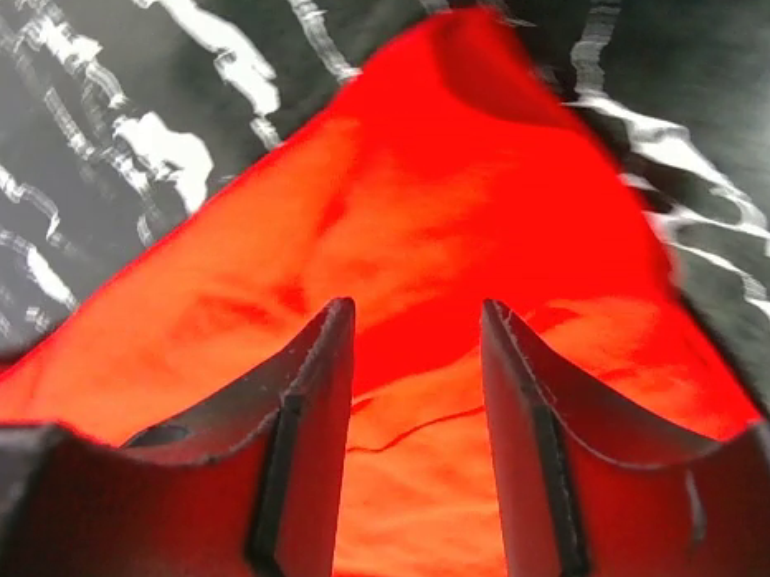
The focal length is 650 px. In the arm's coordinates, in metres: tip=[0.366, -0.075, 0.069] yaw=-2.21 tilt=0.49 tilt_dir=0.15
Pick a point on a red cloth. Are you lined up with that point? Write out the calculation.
Red cloth: at (443, 187)
Spot straight below the gripper: (481, 206)
Error right in the image ≈ -0.011 m
Error up in the image ≈ 0.005 m
Image right, in the arm's axes = (cos(yaw), sin(yaw)) = (cos(-2.21), sin(-2.21)) = (-0.597, -0.803)
Image up, in the arm's axes = (-sin(yaw), cos(yaw)) = (0.803, -0.597)
Move = error right × image right + error up × image up = -0.011 × (-0.597, -0.803) + 0.005 × (0.803, -0.597) = (0.011, 0.006) m
Target = tip + move = (0.366, -0.075) + (0.011, 0.006) = (0.377, -0.069) m
Length of the move = √(0.011² + 0.006²) = 0.013 m
Lined up (within 0.02 m)? 0.013 < 0.02, so yes
